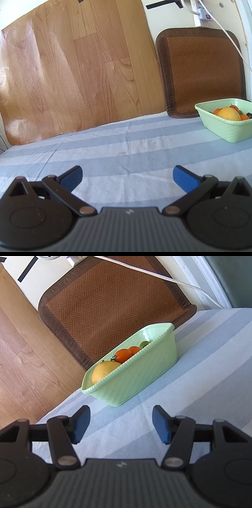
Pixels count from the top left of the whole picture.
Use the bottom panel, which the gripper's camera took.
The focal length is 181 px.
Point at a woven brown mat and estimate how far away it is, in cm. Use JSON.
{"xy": [110, 303], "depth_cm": 49.4}
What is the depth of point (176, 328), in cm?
45.3
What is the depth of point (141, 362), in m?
0.246
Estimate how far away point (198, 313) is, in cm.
42.9
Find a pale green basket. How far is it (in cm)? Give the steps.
Position in the image: (138, 378)
Opposite edges: (93, 396), (174, 334)
Size in the image = sqrt((174 - 93)^2 + (396 - 334)^2) = 102 px
True size: about 14.8 cm
Distance = focal length * true size / size in the image = 181 * 14.8 / 102 = 26.3 cm
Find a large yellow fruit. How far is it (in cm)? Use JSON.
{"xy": [104, 368], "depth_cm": 28.3}
